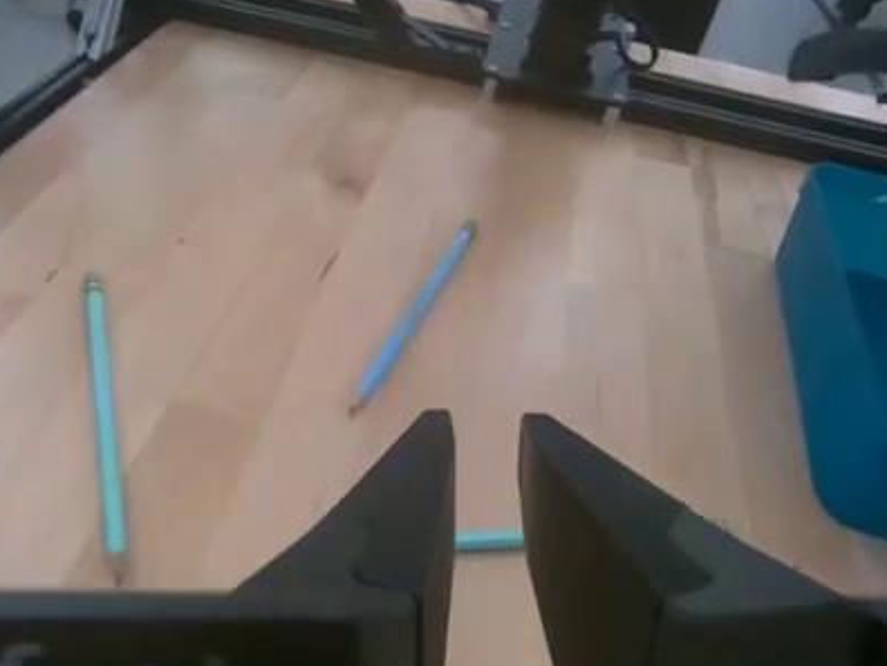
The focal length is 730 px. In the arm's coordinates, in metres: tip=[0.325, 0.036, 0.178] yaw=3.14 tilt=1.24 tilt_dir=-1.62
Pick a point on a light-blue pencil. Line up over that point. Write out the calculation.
Light-blue pencil: pixel (413, 315)
Spot straight below the gripper: below the picture
Error right in the picture ≈ 0.012 m
Error up in the picture ≈ 0.249 m
Picture right, in the arm's axes = (cos(yaw), sin(yaw)) = (cos(3.14), sin(3.14)) = (-1.000, 0.002)
Picture up, in the arm's axes = (-sin(yaw), cos(yaw)) = (-0.002, -1.000)
Move = error right · picture right + error up · picture up = 0.012 · (-1.000, 0.002) + 0.249 · (-0.002, -1.000) = (-0.012, -0.249) m
Target = tip + move = (0.325, 0.036) + (-0.012, -0.249) = (0.313, -0.213) m
Length of the move = √((-0.012)² + (-0.249)²) = 0.249 m
Lined up before moving (within 0.02 m)? 0.249 ≥ 0.02, so no
